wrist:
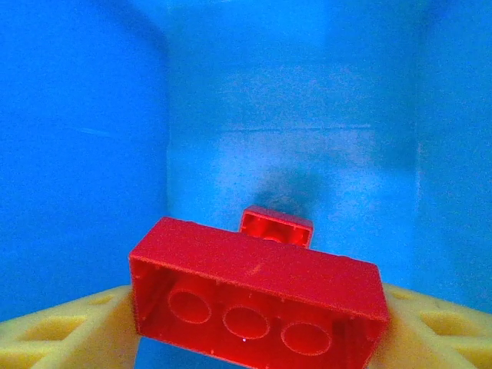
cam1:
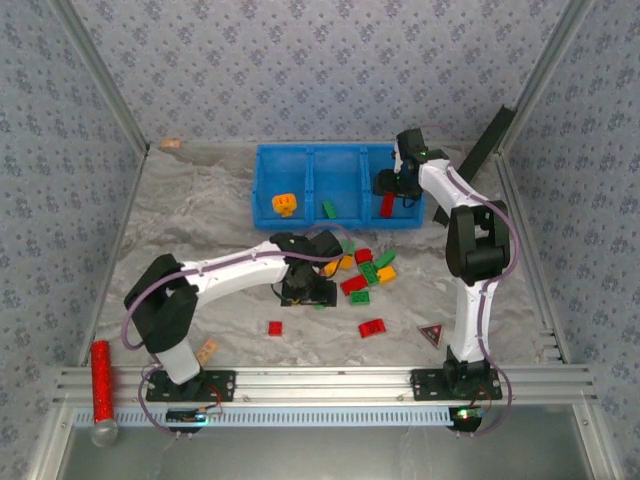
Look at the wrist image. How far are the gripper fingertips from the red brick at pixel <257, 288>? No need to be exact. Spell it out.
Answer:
one inch
